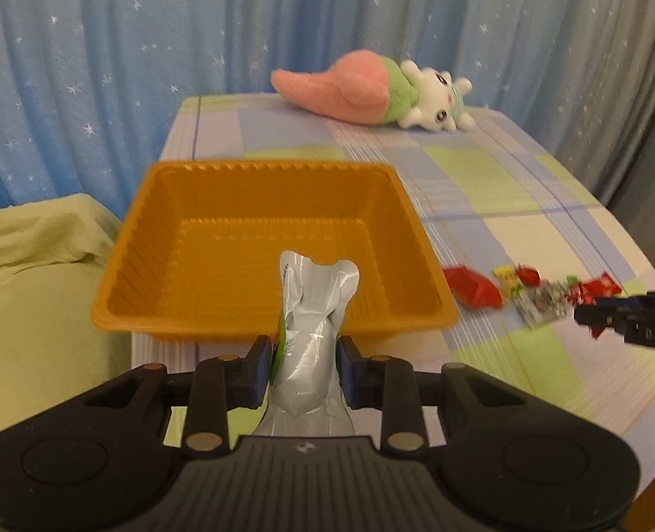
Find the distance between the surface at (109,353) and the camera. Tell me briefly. Maybe 587 mm.
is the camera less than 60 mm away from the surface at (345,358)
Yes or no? No.
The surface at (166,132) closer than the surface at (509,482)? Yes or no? No.
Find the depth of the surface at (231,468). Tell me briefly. The camera is 52 mm from the surface at (231,468).
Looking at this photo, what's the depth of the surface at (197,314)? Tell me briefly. 295 mm, roughly.
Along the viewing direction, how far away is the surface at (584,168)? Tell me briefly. That's 1148 mm.
